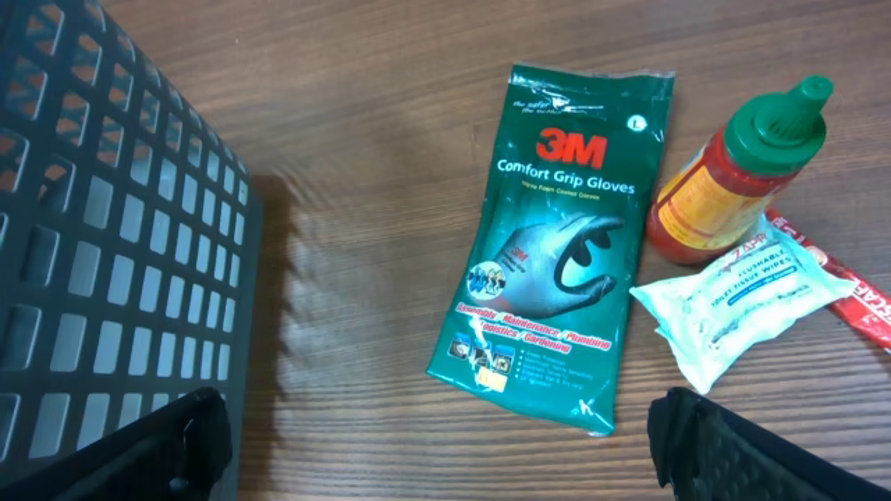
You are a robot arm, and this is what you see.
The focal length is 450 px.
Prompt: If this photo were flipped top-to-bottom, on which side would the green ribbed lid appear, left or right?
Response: right

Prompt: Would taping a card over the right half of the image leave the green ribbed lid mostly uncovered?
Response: no

